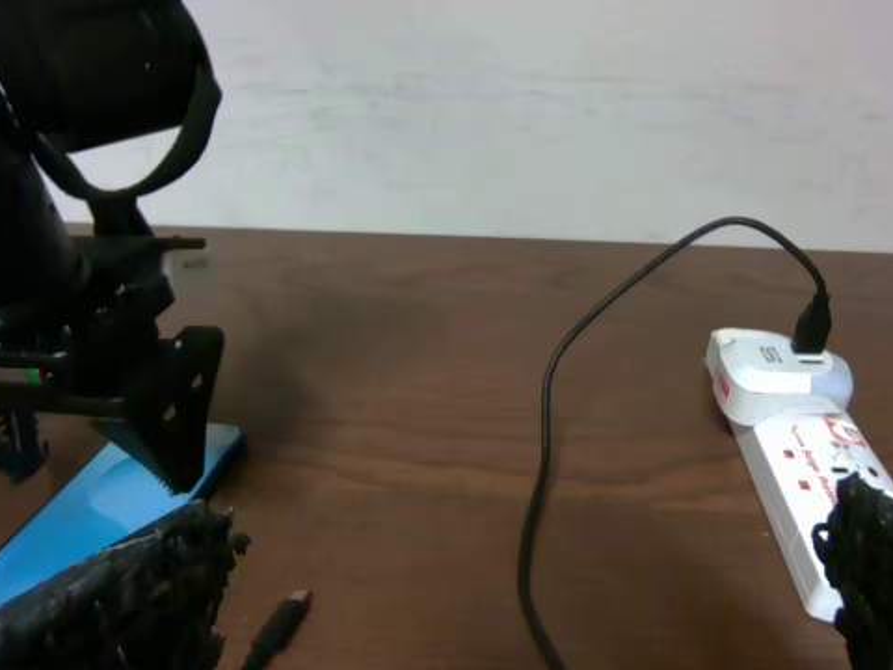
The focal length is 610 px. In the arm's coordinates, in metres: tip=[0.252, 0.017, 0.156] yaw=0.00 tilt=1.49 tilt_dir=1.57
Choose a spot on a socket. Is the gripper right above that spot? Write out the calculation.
Socket: pixel (813, 464)
Spot straight below the gripper: below the picture
Error right in the picture ≈ 0.151 m
Error up in the picture ≈ 0.163 m
Picture right, in the arm's axes = (cos(yaw), sin(yaw)) = (cos(0.00), sin(0.00)) = (1.000, 0.000)
Picture up, in the arm's axes = (-sin(yaw), cos(yaw)) = (0.000, 1.000)
Move = error right × picture right + error up × picture up = 0.151 × (1.000, 0.000) + 0.163 × (0.000, 1.000) = (0.151, 0.163) m
Target = tip + move = (0.252, 0.017) + (0.151, 0.163) = (0.403, 0.180) m
Distance to move = √(0.151² + 0.163²) = 0.222 m
Lined up (within 0.02 m)? 0.222 ≥ 0.02, so no
